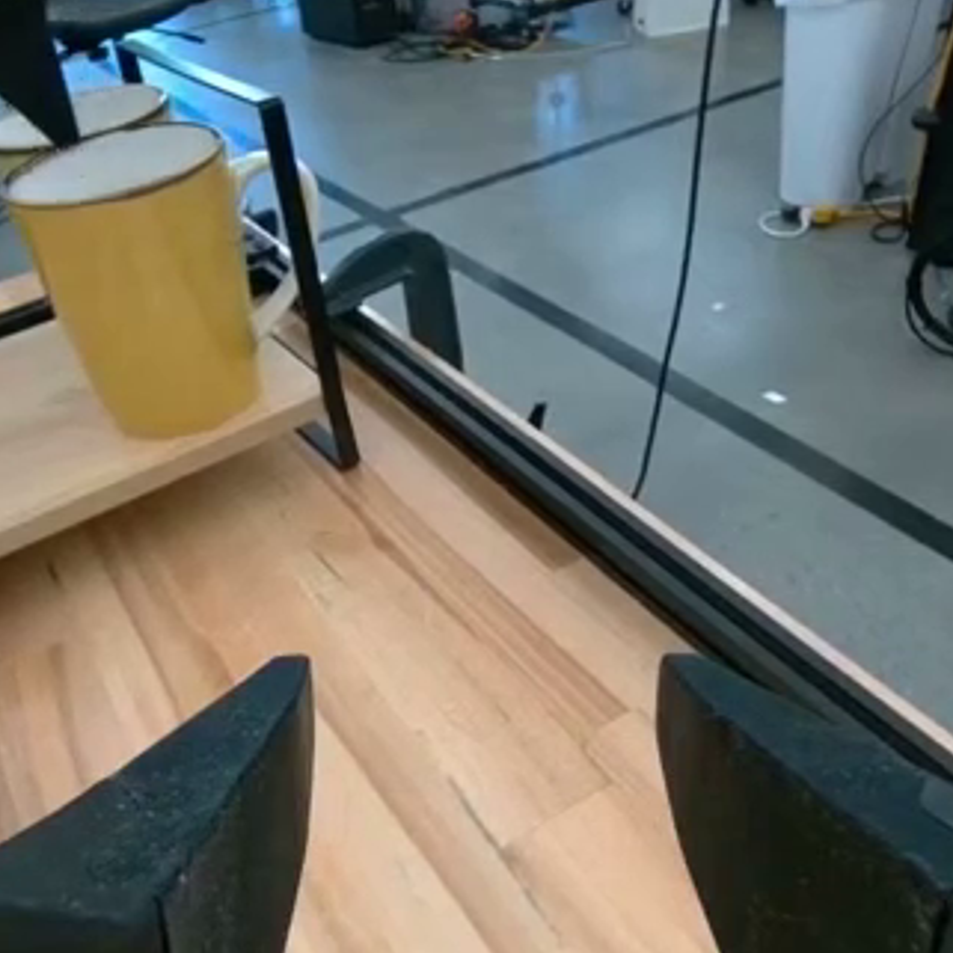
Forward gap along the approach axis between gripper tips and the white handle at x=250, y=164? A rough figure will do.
Around 35 centimetres forward.
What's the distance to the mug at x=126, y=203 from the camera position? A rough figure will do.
It's roughly 38 centimetres from the lens.
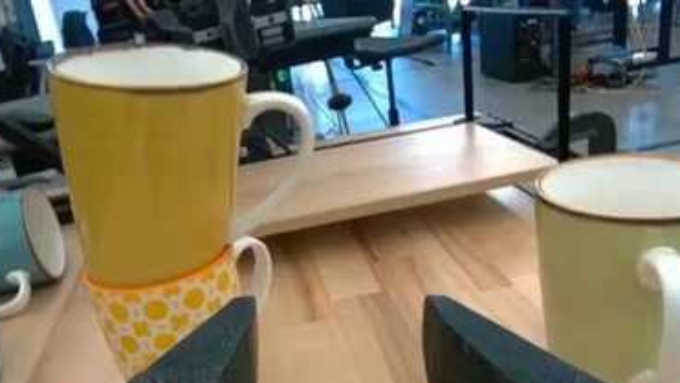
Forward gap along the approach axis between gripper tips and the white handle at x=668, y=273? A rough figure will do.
Around 13 centimetres forward.
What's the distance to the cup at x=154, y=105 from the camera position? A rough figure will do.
It's roughly 25 centimetres from the lens.
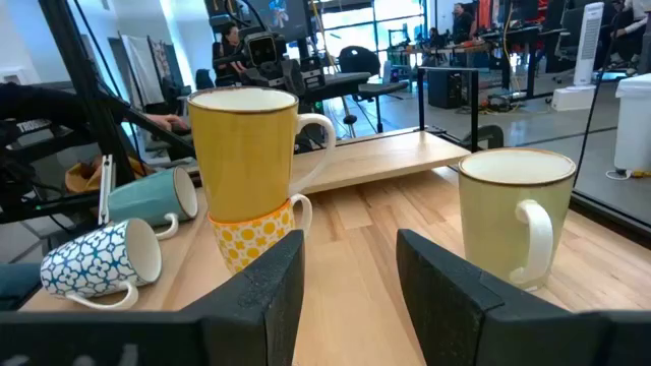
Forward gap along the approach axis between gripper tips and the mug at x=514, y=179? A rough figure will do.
Around 16 centimetres forward.
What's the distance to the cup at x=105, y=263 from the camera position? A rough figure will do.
It's roughly 37 centimetres from the lens.
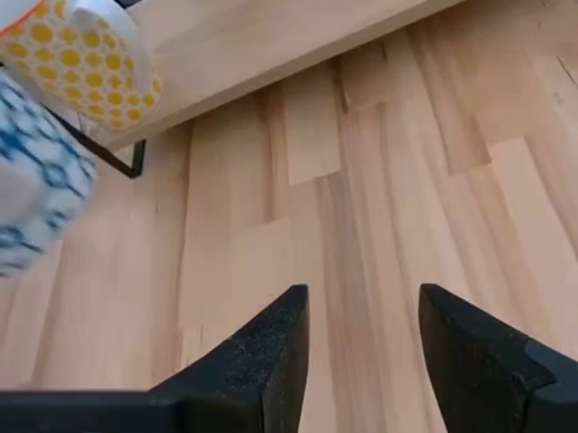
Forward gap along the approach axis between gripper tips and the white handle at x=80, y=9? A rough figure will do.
Around 20 centimetres forward.
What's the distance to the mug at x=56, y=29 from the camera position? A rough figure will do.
It's roughly 27 centimetres from the lens.
